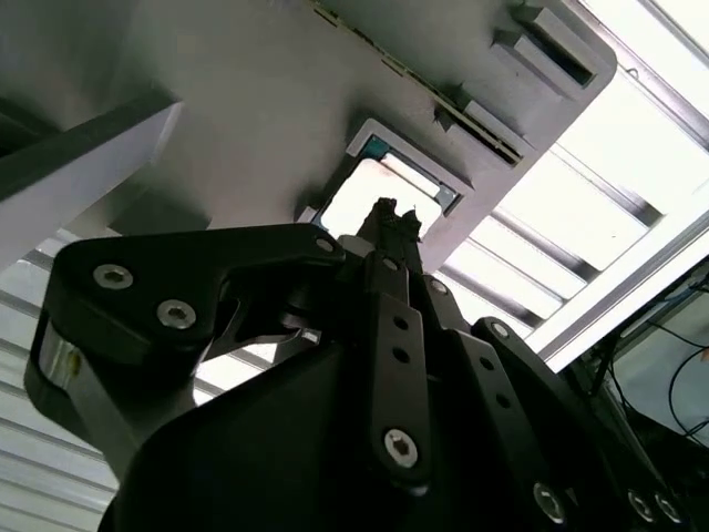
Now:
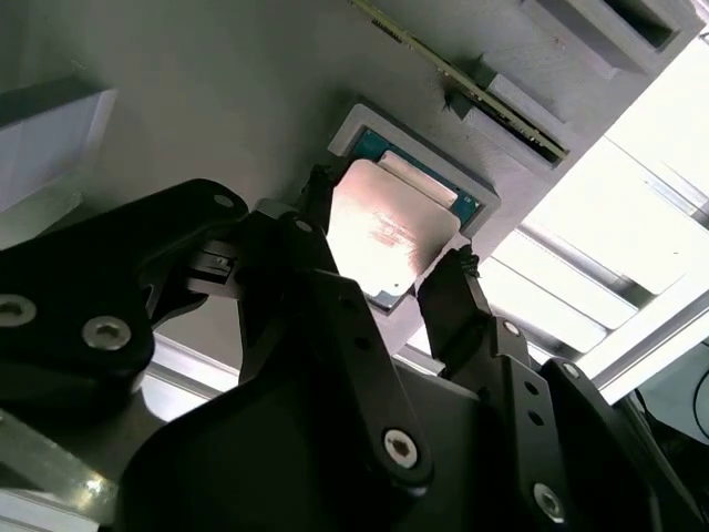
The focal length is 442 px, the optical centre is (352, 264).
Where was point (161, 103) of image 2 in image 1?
[217, 114]
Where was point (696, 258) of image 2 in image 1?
[630, 242]
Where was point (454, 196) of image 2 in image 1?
[437, 189]
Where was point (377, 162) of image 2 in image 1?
[379, 161]
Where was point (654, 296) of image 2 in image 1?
[599, 272]
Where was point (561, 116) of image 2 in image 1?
[518, 131]
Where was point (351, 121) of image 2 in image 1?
[364, 131]
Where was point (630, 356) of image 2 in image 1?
[583, 322]
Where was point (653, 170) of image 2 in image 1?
[593, 171]
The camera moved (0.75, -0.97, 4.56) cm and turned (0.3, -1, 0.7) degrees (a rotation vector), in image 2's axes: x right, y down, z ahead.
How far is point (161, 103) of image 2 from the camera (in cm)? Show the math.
In image 1: (217, 114)
Lens distortion: small
Corrected for the turn = (217, 114) rotated by (-0.3, 1, -0.7) degrees = (224, 119)
Parallax in x = 224 − 161 = 63 px
Pixels from centre = 224 − 352 = -128 px
Depth = (focal length × move right − pixels from centre × move ahead) / parallax = (442 × 0.75 − (-128) × 4.56) / 63 = (331.5 − (-583.68)) / 63 = 915.18 / 63 = 14.5 cm
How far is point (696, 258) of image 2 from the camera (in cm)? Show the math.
In image 1: (630, 242)
Lens distortion: small
Corrected for the turn = (630, 242) rotated by (-0.3, 1, -0.7) degrees = (641, 241)
Parallax in x = 641 − 696 = -55 px
Pixels from centre = 641 − 352 = 289 px
Depth = (focal length × move right − pixels from centre × move ahead) / parallax = (442 × 0.75 − 289 × 4.56) / (-55) = (331.5 − 1317.84) / (-55) = -986.34 / (-55) = 17.9 cm
